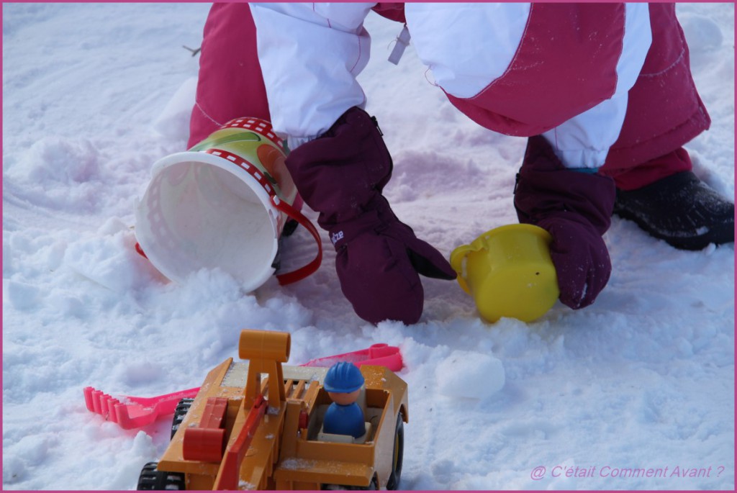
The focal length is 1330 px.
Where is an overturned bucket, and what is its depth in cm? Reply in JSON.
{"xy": [222, 208], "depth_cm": 155.8}
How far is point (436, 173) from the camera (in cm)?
174.2
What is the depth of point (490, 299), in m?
1.358
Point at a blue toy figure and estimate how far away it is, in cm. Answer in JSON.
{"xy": [344, 400], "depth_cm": 105.1}
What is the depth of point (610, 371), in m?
1.289
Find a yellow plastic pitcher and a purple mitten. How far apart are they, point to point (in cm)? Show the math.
Yellow plastic pitcher: pixel (509, 272), depth ≈ 134.4 cm
Purple mitten: pixel (365, 219), depth ≈ 137.5 cm
Offset across the image ≈ 15.5 cm
Depth offset = 137.5 - 134.4 = 3.1 cm
Total distance = √(offset across the image² + depth offset²) = √(15.5² + 3.1²) = 15.8 cm
